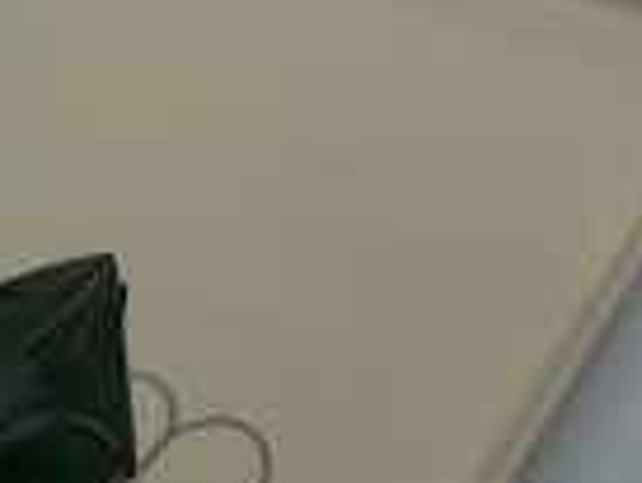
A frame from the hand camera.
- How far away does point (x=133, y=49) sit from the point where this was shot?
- 0.275 m
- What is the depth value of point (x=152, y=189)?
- 0.241 m
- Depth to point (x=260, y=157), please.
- 0.244 m
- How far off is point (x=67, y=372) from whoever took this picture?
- 0.089 m
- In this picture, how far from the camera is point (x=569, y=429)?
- 0.193 m
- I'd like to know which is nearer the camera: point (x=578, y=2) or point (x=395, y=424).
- point (x=395, y=424)
